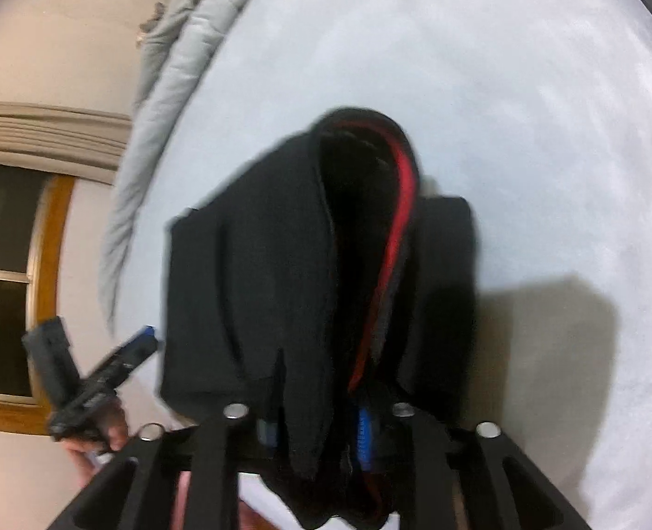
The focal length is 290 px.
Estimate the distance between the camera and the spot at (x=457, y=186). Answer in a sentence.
In camera coordinates, the spot at (x=457, y=186) has a depth of 13.5 cm.

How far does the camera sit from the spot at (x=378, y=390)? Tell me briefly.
The depth of the spot at (x=378, y=390) is 8.6 cm.

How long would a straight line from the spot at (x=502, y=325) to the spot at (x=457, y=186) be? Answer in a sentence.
The straight-line distance between the spot at (x=502, y=325) and the spot at (x=457, y=186) is 7.3 cm.

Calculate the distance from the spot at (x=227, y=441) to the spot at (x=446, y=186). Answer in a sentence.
From the spot at (x=227, y=441) to the spot at (x=446, y=186) it is 14.7 cm.

